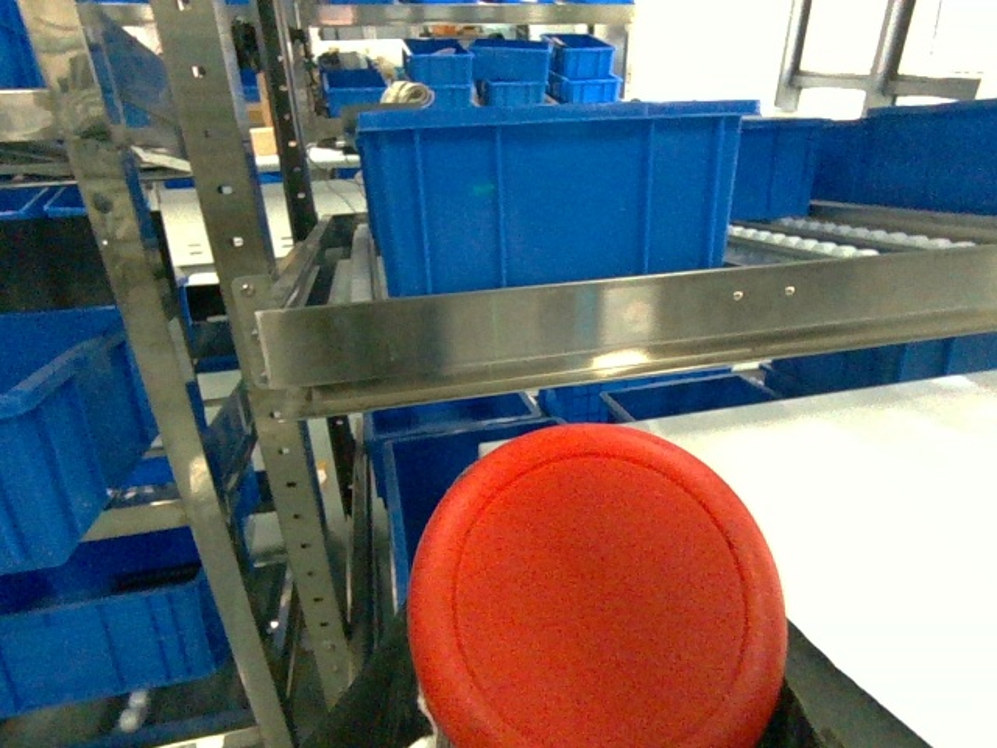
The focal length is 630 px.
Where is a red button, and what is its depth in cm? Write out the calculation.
Pixel: (600, 592)
Opposite edges: (410, 585), (781, 585)
Apparent span = 781 - 410 = 371 px
Actual span ≈ 3.9 cm
Depth = focal length * actual span / apparent span = 630 * 3.9 / 371 = 6.6 cm
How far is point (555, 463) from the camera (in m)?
0.067
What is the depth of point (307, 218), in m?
1.130
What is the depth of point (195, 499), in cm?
67.9
